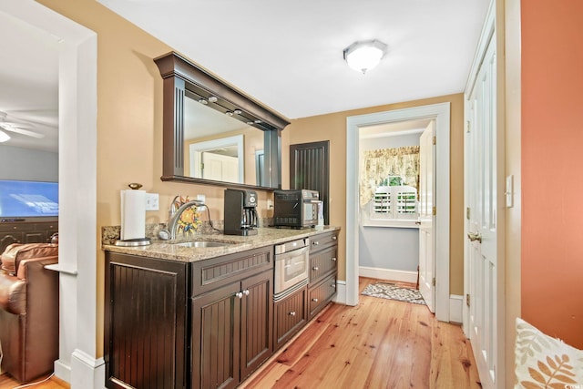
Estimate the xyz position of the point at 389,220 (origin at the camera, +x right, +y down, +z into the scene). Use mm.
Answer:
(1528, 412, 4133)

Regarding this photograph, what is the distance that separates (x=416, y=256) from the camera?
3.92 meters

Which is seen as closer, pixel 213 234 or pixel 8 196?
pixel 213 234

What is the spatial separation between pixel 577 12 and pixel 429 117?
194cm

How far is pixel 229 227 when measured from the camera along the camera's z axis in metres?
2.14

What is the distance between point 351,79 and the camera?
2.38 m

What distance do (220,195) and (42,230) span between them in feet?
15.5

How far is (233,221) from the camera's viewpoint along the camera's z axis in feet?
6.95

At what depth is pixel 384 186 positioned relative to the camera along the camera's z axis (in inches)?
167

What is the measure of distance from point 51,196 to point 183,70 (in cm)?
535

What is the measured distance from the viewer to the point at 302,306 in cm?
234

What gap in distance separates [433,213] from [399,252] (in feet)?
4.74

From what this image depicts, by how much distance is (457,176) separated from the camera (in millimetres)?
2619

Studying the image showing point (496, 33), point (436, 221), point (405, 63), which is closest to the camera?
point (496, 33)

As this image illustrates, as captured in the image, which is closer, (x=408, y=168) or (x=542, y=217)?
(x=542, y=217)

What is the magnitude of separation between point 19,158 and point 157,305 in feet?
19.1

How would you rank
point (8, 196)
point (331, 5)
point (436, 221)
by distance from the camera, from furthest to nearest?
1. point (8, 196)
2. point (436, 221)
3. point (331, 5)

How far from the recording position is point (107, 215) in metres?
1.55

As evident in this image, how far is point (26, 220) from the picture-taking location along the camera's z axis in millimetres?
4828

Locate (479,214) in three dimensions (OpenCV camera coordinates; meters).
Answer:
(1.25, 0.13, 1.77)

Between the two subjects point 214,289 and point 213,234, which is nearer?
point 214,289

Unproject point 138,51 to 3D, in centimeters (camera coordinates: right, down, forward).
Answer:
(-99, -93, 172)

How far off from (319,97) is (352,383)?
2.48 m
